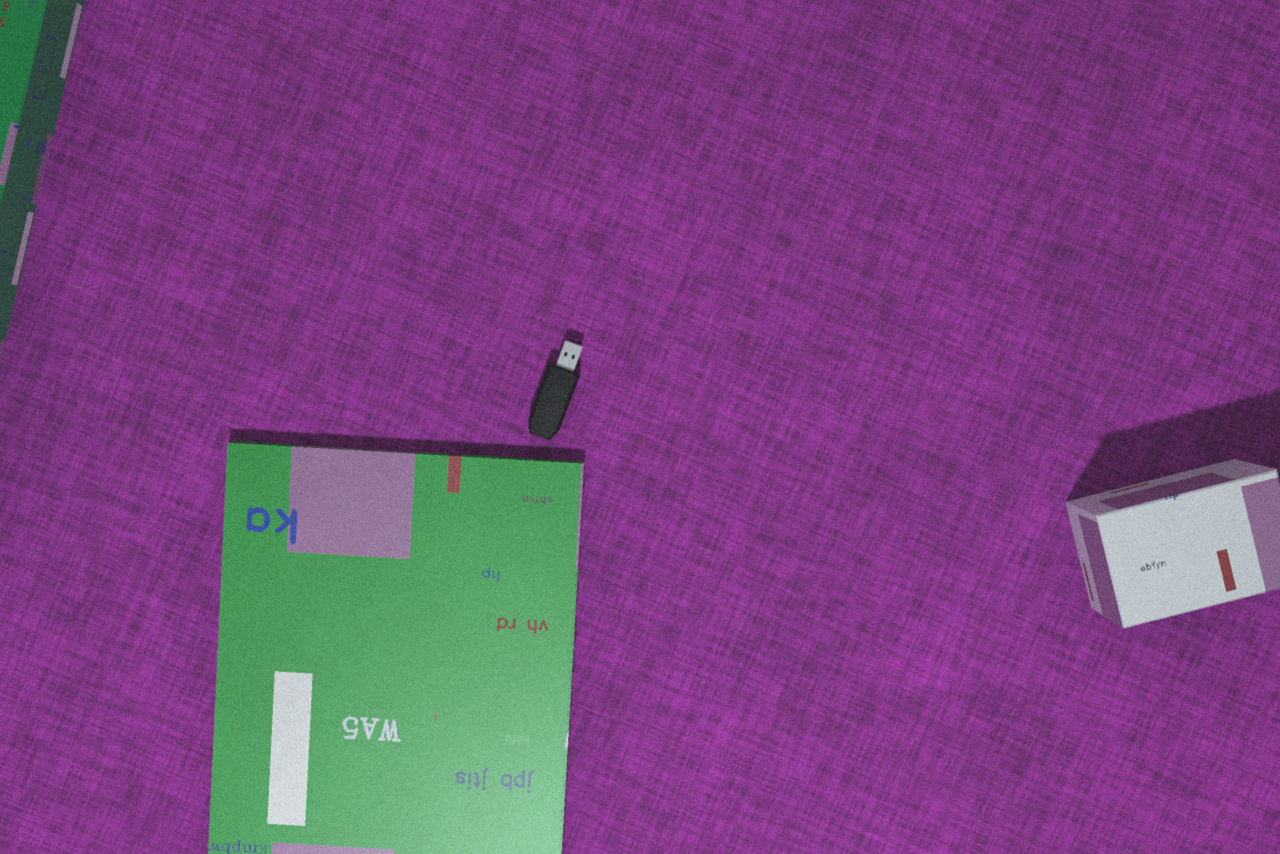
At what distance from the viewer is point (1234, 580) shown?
2.715 ft

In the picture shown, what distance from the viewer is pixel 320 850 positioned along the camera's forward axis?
88.3cm

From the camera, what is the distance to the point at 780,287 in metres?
0.881

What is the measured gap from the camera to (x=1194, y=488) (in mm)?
831

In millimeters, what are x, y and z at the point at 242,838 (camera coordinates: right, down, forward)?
(-176, 182, 883)

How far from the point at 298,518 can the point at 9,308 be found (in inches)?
6.18

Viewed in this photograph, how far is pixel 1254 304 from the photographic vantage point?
88.2cm

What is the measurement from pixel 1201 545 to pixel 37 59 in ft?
1.720

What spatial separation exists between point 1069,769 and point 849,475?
6.51 inches

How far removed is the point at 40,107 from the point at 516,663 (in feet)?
1.033

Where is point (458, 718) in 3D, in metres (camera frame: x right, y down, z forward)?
(-0.080, 0.129, 0.880)

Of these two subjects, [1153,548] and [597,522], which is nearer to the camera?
[1153,548]

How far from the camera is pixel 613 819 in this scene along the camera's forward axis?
89.4cm

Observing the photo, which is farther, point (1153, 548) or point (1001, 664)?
point (1001, 664)

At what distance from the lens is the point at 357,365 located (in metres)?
0.883

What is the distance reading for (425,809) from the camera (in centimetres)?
88.2
